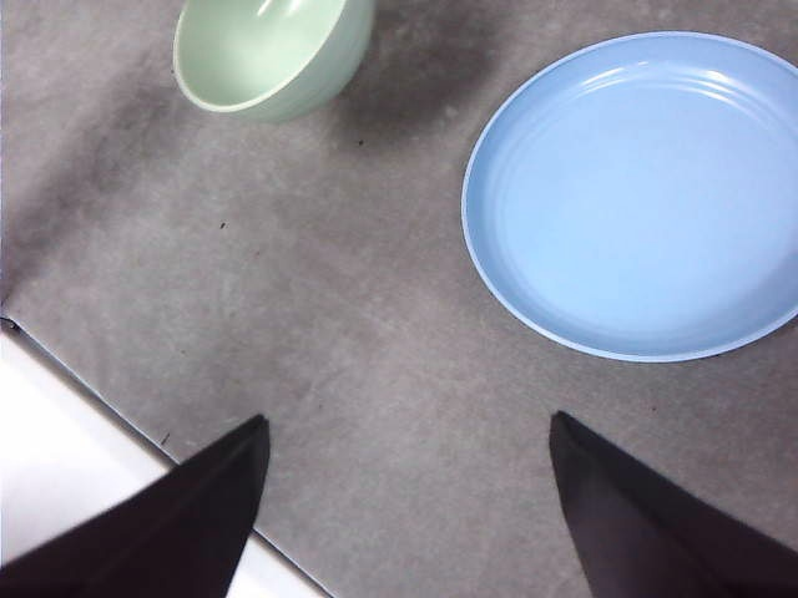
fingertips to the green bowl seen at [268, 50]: 356 mm
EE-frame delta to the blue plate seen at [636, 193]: 131 mm right; 10 mm up; 222 mm forward
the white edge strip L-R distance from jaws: 233 mm left
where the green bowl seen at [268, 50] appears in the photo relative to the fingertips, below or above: above
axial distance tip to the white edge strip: 221 mm
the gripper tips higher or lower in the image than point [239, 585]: higher
